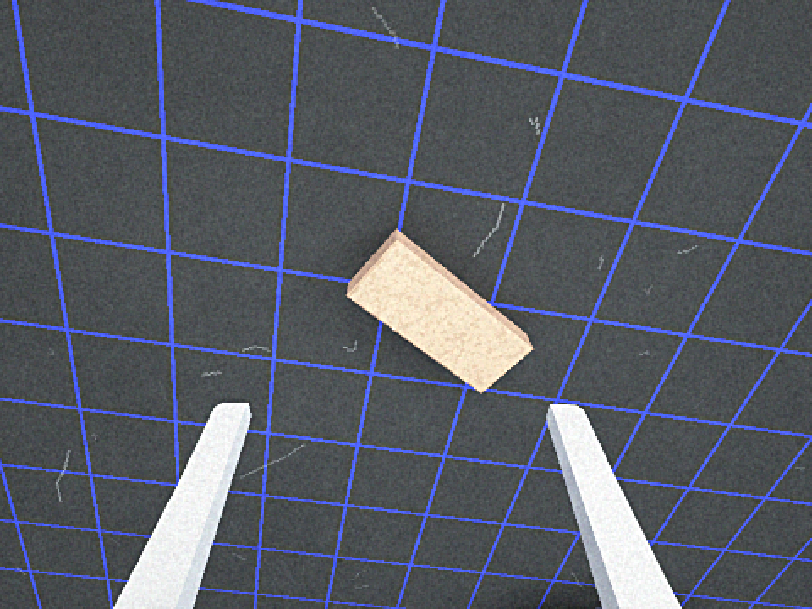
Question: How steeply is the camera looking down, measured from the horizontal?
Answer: around 62 deg

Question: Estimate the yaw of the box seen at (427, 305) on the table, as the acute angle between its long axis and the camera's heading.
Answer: around 46 deg

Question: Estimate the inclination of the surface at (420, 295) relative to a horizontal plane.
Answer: around 0 deg

